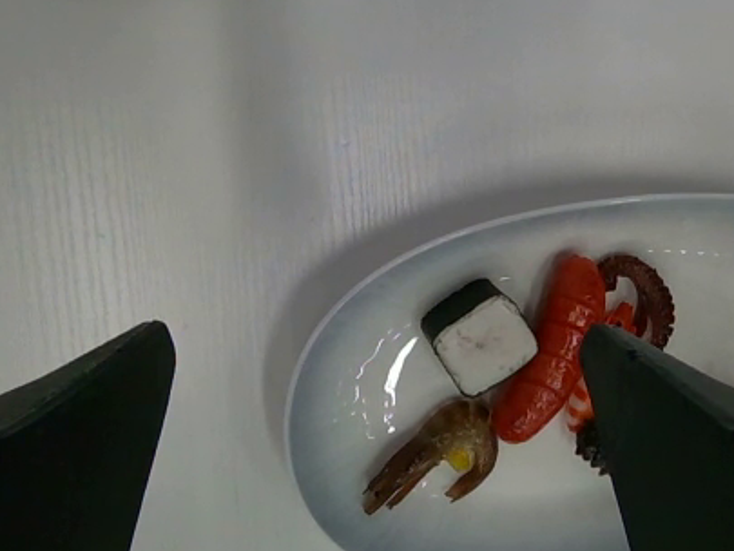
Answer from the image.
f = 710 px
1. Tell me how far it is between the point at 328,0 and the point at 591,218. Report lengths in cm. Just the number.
15.3
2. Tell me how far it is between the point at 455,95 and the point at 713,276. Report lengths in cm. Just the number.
16.5
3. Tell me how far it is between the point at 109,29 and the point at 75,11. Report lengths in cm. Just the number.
1.4
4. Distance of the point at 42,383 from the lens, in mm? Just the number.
110
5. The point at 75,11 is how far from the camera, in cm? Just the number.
28.2
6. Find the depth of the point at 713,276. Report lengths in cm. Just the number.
35.5
